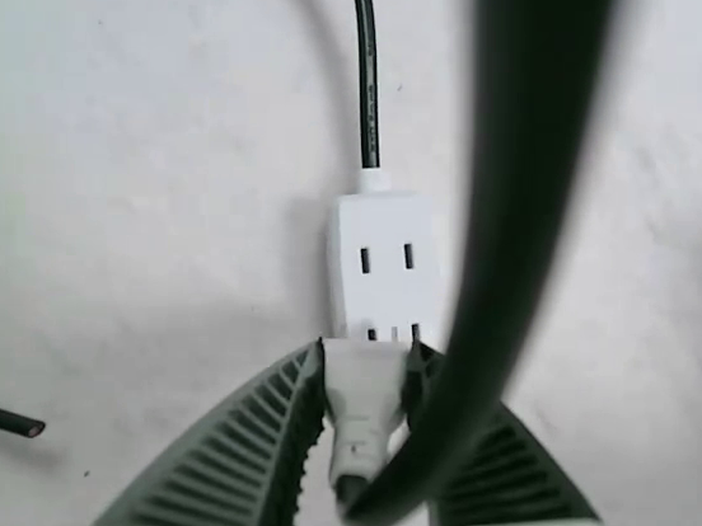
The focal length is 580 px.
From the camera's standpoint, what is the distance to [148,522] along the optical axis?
0.081 meters

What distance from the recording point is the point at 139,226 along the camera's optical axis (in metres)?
0.171

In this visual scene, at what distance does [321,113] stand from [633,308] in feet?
0.369

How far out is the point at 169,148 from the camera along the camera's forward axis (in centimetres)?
16.9

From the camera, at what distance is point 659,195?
172 mm

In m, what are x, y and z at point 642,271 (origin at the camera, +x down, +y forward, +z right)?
(0.002, 0.176, 0.089)

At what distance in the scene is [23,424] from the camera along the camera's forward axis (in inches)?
6.72

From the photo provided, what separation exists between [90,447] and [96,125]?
0.096 metres

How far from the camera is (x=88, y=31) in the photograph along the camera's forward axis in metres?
0.165

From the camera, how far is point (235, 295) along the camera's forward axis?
0.176 metres

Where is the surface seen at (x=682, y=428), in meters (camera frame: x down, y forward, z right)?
(0.053, 0.184, 0.105)

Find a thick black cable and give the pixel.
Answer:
(499, 206)

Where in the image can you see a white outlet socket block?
[388,256]

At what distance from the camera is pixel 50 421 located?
0.576 ft

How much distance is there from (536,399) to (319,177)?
97 millimetres

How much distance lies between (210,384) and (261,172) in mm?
66

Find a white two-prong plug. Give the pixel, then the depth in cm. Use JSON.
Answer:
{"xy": [361, 408], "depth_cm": 11.7}
